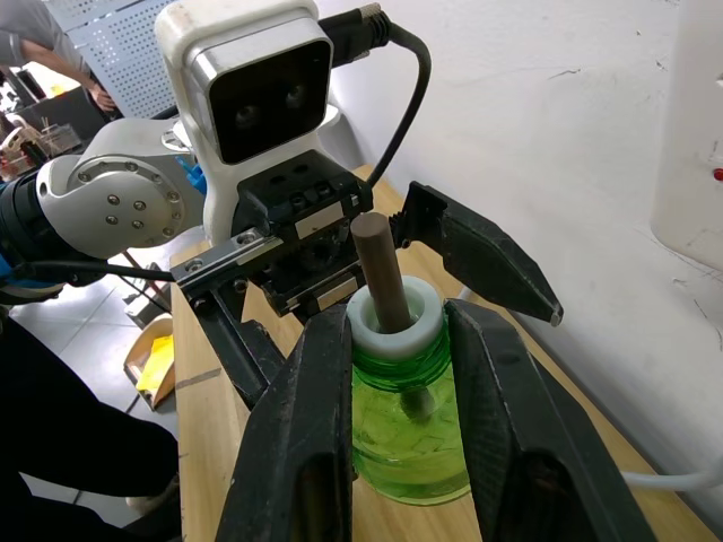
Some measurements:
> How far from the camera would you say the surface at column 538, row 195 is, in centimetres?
30.9
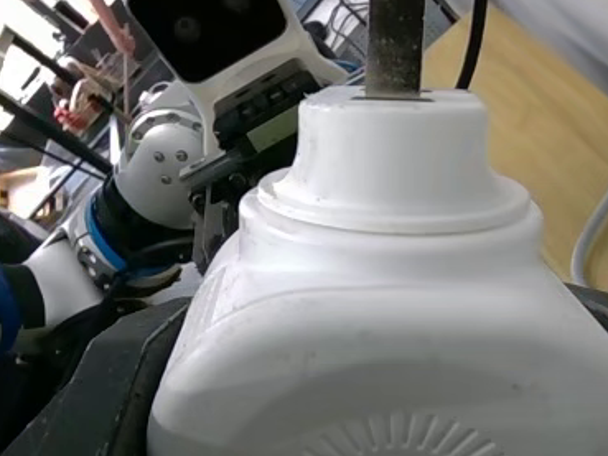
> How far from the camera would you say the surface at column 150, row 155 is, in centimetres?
32.4
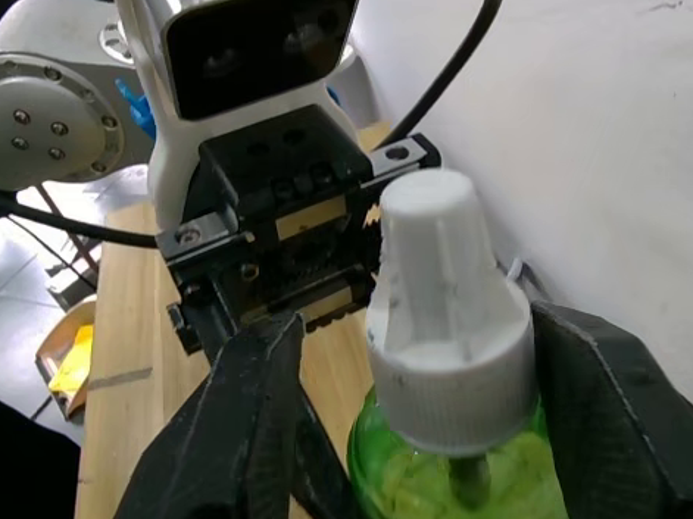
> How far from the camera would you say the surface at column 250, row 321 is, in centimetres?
15.1
